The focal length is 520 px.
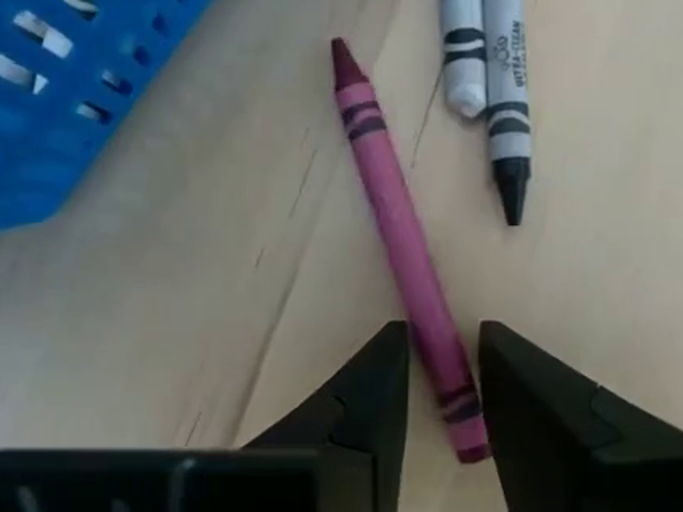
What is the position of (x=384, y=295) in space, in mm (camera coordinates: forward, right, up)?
(108, 9, -8)

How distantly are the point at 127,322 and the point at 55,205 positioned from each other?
0.091 ft

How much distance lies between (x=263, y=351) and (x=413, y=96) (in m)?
0.062

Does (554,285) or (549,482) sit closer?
(549,482)

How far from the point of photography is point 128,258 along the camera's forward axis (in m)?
0.114

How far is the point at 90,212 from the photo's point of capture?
0.378ft

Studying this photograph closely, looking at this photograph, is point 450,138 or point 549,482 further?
point 450,138

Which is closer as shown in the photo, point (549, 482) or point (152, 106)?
point (549, 482)

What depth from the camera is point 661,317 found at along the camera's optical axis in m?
0.102

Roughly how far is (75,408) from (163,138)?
6.0 cm

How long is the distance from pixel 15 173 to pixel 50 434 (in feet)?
0.185

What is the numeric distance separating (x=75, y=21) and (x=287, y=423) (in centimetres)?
6.4

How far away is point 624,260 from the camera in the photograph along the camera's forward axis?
103mm

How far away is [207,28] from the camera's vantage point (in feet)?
0.372

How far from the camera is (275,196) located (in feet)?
0.364

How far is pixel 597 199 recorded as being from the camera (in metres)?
0.104

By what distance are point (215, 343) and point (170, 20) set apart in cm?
6.3

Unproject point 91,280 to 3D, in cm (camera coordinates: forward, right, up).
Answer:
(11.5, -5.2, -0.5)

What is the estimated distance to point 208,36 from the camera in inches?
4.46

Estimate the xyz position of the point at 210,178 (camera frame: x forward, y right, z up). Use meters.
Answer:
(0.113, -0.027, 0.016)

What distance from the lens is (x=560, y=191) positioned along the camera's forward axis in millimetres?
105
